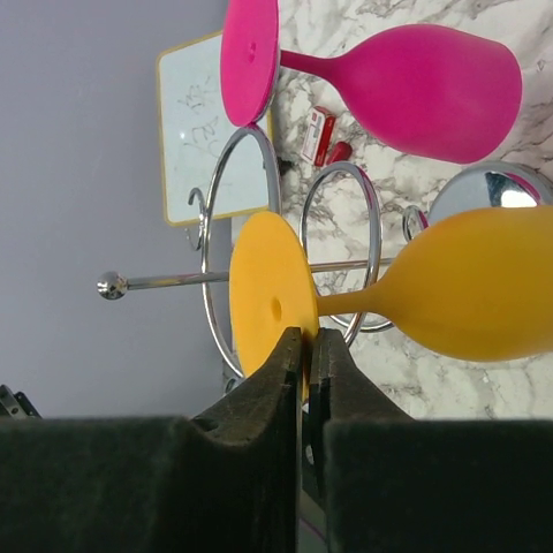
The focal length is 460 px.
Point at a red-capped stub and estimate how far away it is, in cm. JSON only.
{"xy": [317, 138], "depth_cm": 58.9}
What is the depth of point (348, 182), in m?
0.564
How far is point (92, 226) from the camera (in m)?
0.796
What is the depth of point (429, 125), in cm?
26.8
